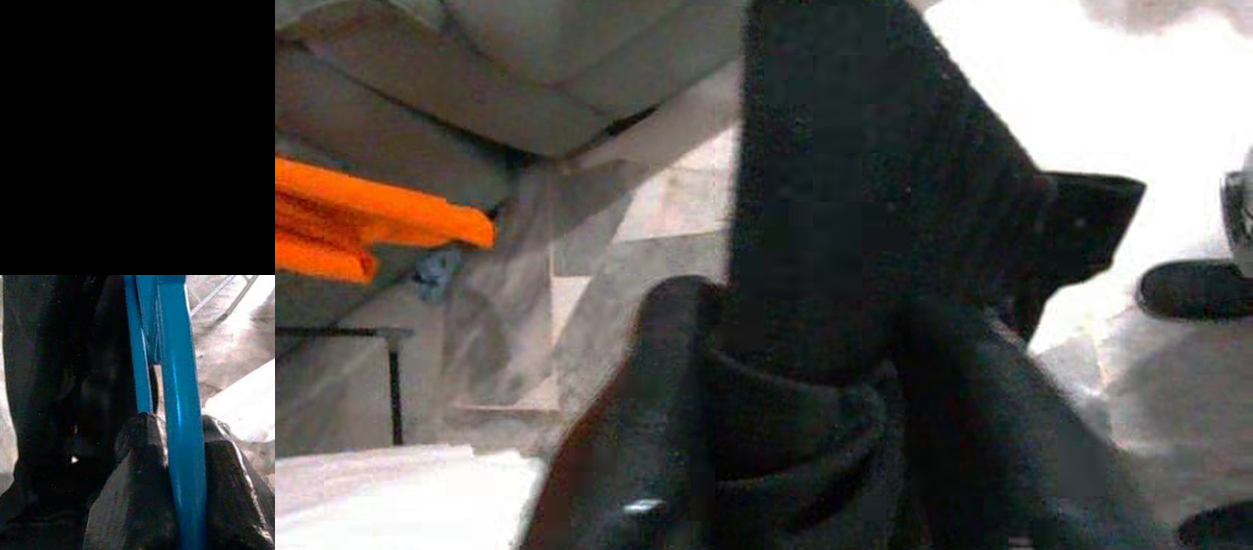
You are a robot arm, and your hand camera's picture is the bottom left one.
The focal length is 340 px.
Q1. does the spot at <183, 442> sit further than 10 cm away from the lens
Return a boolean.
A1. False

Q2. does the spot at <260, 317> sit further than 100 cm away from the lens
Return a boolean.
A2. True

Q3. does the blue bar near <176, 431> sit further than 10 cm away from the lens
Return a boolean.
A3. False

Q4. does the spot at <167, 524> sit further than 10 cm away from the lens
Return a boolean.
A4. False

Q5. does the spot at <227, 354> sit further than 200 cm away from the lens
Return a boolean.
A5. False

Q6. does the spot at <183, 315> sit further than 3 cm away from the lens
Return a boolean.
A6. True

